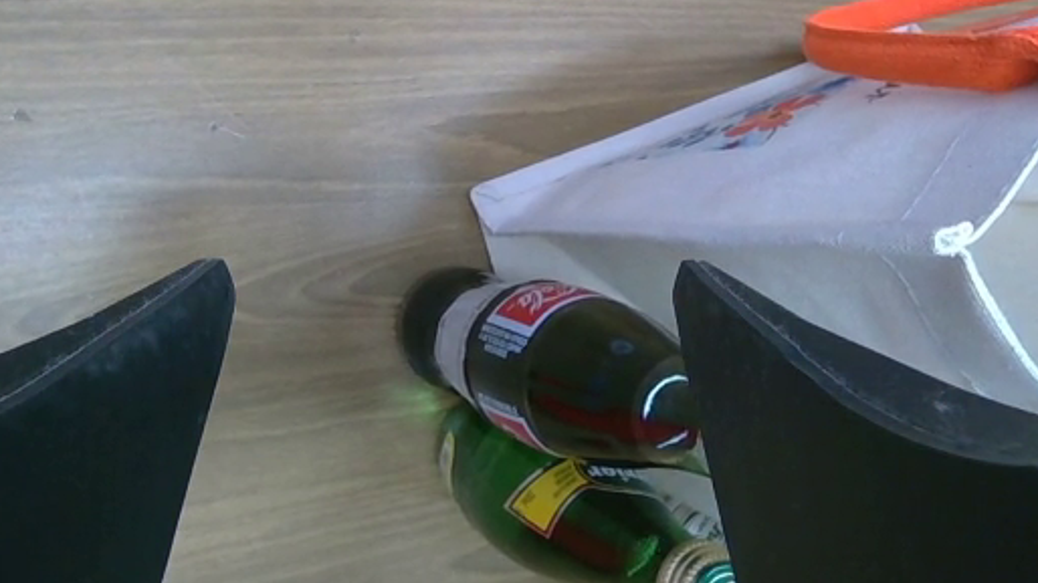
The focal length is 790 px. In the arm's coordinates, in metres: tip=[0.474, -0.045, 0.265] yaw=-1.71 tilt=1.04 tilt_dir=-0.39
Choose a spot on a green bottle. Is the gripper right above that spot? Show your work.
Green bottle: at (580, 521)
Spot straight below the gripper: (274, 270)
Gap right in the image ≈ 0.092 m
Gap up in the image ≈ -0.090 m
Image right, in the arm's axes = (cos(yaw), sin(yaw)) = (cos(-1.71), sin(-1.71)) = (-0.139, -0.990)
Image up, in the arm's axes = (-sin(yaw), cos(yaw)) = (0.990, -0.139)
Move = gap right * image right + gap up * image up = 0.092 * (-0.139, -0.990) + (-0.090) * (0.990, -0.139) = (-0.102, -0.079) m
Target = tip + move = (0.474, -0.045) + (-0.102, -0.079) = (0.372, -0.124) m
Length of the move = sqrt((-0.102)^2 + (-0.079)^2) = 0.129 m
Lined up (within 0.02 m)? 0.129 >= 0.02, so no
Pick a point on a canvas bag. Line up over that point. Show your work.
Canvas bag: at (915, 188)
Spot straight below the gripper: (274, 270)
Gap right in the image ≈ 0.128 m
Gap up in the image ≈ 0.020 m
Image right, in the arm's axes = (cos(yaw), sin(yaw)) = (cos(-1.71), sin(-1.71)) = (-0.139, -0.990)
Image up, in the arm's axes = (-sin(yaw), cos(yaw)) = (0.990, -0.139)
Move = gap right * image right + gap up * image up = 0.128 * (-0.139, -0.990) + 0.020 * (0.990, -0.139) = (0.002, -0.130) m
Target = tip + move = (0.474, -0.045) + (0.002, -0.130) = (0.476, -0.175) m
Length of the move = sqrt(0.002^2 + (-0.130)^2) = 0.130 m
Lined up already (within 0.02 m)? 0.130 >= 0.02, so no
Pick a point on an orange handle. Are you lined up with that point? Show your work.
Orange handle: at (849, 37)
Spot straight below the gripper: (274, 270)
Gap right in the image ≈ 0.178 m
Gap up in the image ≈ 0.083 m
Image right, in the arm's axes = (cos(yaw), sin(yaw)) = (cos(-1.71), sin(-1.71)) = (-0.139, -0.990)
Image up, in the arm's axes = (-sin(yaw), cos(yaw)) = (0.990, -0.139)
Move = gap right * image right + gap up * image up = 0.178 * (-0.139, -0.990) + 0.083 * (0.990, -0.139) = (0.057, -0.188) m
Target = tip + move = (0.474, -0.045) + (0.057, -0.188) = (0.531, -0.233) m
Length of the move = sqrt(0.057^2 + (-0.188)^2) = 0.196 m
Lined up (within 0.02 m)? 0.196 >= 0.02, so no
